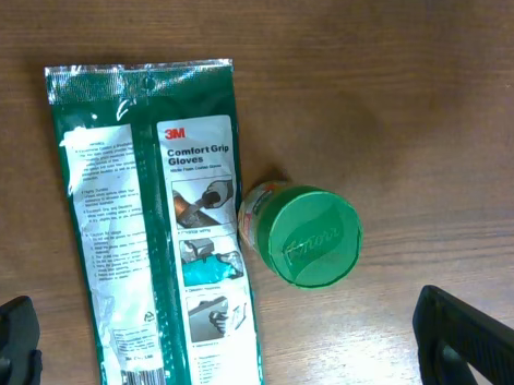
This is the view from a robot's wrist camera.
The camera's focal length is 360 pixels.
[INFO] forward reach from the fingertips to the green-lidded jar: 0.12 meters
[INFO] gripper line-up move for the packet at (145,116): left: 0.05 meters and up: 0.00 meters
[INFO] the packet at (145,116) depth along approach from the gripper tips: 0.20 meters
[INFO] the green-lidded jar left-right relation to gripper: right
